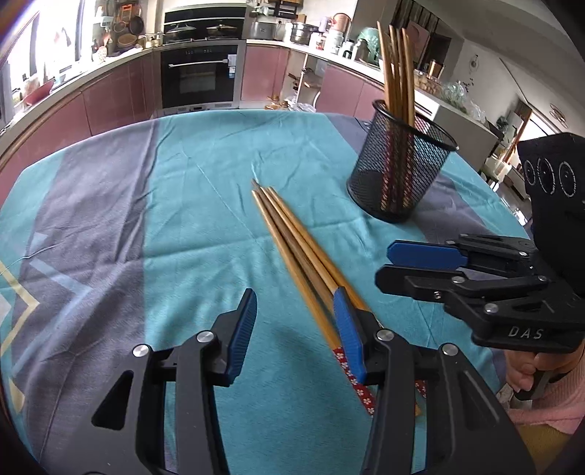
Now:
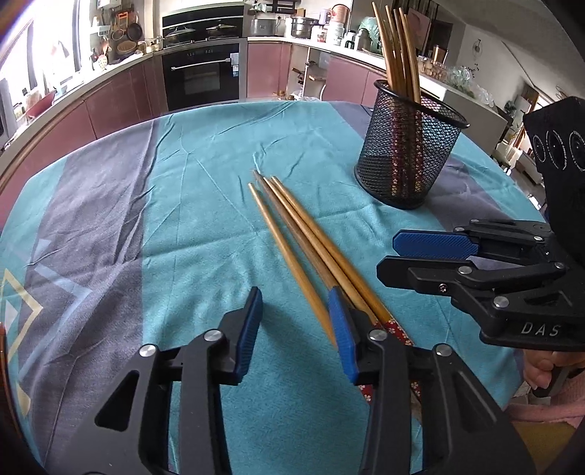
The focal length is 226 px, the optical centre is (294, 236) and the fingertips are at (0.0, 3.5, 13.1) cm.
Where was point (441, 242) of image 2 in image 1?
[433, 253]
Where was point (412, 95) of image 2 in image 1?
[407, 117]
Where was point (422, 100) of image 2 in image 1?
[415, 123]
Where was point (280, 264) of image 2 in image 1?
[277, 270]
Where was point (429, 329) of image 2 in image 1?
[412, 334]
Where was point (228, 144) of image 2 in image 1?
[228, 151]
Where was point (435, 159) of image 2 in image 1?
[424, 177]
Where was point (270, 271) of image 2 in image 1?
[268, 276]
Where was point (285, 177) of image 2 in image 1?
[282, 187]
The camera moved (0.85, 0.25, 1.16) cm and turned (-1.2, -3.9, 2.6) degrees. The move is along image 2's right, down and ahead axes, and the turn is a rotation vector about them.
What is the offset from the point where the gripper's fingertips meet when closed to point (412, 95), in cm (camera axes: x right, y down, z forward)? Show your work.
Same point in image 1: (407, 117)
Lens distortion: too large to triangulate
Estimated depth ≈ 15.7 cm
Right of the camera ≈ 11.0 cm
Down from the camera ≈ -13.1 cm
Offset = (right, down, depth) - fingertips = (11.0, -13.1, 15.7) - (0.0, 3.5, 13.1) = (11.0, -16.6, 2.6) cm
Between the fingers? no
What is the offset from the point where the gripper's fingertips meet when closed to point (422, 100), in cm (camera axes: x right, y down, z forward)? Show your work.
Same point in image 1: (415, 123)
Lens distortion: too large to triangulate
Estimated depth ≈ 16.8 cm
Right of the camera ≈ 12.8 cm
Down from the camera ≈ -13.6 cm
Offset = (right, down, depth) - fingertips = (12.8, -13.6, 16.8) - (0.0, 3.5, 13.1) = (12.8, -17.1, 3.7) cm
Between the fingers? no
